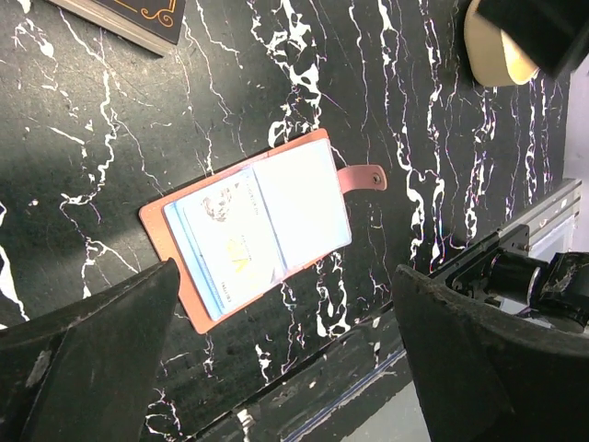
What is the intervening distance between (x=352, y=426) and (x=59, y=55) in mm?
423

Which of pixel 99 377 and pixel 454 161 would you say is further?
pixel 454 161

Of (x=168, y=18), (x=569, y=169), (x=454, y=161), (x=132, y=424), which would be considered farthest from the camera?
(x=569, y=169)

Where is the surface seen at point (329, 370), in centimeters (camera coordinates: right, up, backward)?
(4.1, -14.8, -36.1)

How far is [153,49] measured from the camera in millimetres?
209

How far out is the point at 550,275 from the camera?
1.387 ft

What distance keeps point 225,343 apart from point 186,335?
0.035 meters

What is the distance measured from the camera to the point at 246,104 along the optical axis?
0.255 m

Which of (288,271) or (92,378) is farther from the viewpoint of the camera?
(288,271)

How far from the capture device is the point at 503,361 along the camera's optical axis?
7.1 cm

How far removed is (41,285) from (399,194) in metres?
0.310

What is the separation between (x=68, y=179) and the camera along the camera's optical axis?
0.666 ft

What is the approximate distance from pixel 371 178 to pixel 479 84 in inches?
8.75

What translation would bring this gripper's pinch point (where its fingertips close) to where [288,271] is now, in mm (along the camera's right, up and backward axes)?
(2, -20, -146)

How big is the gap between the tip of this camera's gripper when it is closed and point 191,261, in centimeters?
11.6

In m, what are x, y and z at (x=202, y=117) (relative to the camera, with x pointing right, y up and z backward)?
(-0.057, 0.070, -0.240)

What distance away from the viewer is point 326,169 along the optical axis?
0.284m

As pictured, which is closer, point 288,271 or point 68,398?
point 68,398

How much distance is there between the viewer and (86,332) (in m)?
0.082

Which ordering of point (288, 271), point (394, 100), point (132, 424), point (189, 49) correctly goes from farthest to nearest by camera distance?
1. point (394, 100)
2. point (288, 271)
3. point (189, 49)
4. point (132, 424)

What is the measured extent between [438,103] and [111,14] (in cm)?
31.5

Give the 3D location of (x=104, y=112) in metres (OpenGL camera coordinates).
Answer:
(-0.106, 0.064, -0.207)

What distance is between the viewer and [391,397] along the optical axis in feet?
1.407

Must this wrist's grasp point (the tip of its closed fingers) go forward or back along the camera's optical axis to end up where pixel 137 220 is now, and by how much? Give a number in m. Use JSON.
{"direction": "forward", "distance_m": 0.080}

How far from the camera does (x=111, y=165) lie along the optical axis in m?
0.215

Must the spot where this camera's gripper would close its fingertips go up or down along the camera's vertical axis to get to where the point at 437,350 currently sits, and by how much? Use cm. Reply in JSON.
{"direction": "down", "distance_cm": 1.7}

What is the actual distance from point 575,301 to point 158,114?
1.479 feet
